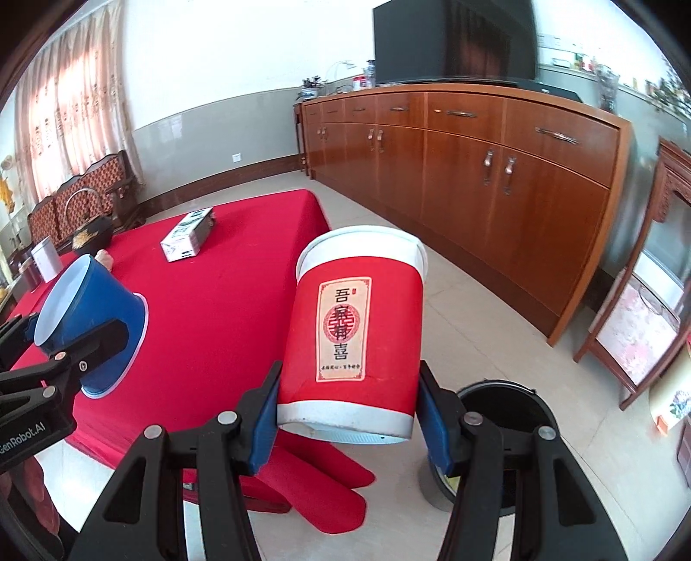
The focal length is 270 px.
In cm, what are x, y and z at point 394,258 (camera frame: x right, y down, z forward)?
(1.9, -1.6, 10.5)

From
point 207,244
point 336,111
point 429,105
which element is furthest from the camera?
point 336,111

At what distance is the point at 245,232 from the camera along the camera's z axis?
40.9 cm

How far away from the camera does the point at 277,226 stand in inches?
16.27

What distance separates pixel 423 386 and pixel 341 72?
2600 mm

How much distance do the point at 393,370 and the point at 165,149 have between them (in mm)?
2969

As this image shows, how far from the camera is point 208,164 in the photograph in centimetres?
219.6

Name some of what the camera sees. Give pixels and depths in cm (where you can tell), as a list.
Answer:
- wooden stand (631, 283)
- long wooden cabinet (475, 173): 80.0 cm
- black round trash bin (505, 410): 41.6 cm
- red paper cup (354, 337): 9.0 cm

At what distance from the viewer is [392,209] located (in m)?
1.38

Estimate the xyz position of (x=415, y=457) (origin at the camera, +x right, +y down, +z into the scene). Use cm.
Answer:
(15.8, 37.2, 52.4)

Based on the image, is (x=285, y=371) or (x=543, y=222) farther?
(x=543, y=222)

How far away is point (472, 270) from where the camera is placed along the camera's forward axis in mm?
1009

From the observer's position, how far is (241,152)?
2289 mm

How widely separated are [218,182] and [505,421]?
9.703 ft

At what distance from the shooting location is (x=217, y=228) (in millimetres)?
441

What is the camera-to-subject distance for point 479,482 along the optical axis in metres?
0.05

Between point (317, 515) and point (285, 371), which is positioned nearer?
point (285, 371)

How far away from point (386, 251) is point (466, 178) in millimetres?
961
